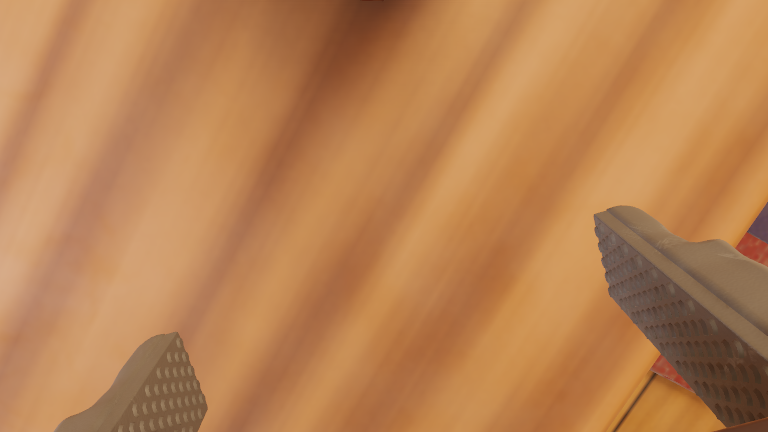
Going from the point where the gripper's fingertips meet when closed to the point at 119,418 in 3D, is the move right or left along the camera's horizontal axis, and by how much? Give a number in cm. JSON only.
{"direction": "left", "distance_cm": 5.6}

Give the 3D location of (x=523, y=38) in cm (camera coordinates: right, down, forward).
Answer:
(5.3, -6.8, 26.8)

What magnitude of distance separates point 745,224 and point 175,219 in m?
0.235

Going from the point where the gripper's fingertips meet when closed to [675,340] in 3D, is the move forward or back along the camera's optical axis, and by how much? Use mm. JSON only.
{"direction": "back", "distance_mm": 46}

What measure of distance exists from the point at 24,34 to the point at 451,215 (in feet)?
0.586

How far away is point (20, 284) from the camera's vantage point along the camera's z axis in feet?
0.956

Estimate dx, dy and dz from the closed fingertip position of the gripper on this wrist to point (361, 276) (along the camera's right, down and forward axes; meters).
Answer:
(-0.012, 0.000, 0.108)

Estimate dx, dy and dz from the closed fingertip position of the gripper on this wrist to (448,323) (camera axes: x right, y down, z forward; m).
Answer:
(0.025, 0.020, 0.114)

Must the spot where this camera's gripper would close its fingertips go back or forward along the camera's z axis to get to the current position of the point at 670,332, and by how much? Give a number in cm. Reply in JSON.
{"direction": "back", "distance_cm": 4.7}

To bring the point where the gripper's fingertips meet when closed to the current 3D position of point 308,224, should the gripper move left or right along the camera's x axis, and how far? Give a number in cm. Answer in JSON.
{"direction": "left", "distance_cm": 3.3}

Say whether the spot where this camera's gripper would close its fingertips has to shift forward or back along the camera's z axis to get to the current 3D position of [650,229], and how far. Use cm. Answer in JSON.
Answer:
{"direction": "back", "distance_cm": 2.9}

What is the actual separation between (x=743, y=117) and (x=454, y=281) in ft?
0.431

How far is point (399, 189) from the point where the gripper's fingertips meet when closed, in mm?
105

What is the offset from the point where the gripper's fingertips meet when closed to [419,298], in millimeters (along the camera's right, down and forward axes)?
(12, 9, 111)

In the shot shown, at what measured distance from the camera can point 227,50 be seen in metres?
0.268

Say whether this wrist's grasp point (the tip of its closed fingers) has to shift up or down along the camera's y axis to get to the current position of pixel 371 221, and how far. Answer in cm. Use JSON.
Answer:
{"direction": "up", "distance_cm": 2.3}

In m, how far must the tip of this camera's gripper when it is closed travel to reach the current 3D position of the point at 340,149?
0.109

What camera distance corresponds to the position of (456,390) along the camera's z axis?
1.005 feet

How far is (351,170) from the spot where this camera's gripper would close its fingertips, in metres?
0.107

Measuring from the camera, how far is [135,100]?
272 millimetres
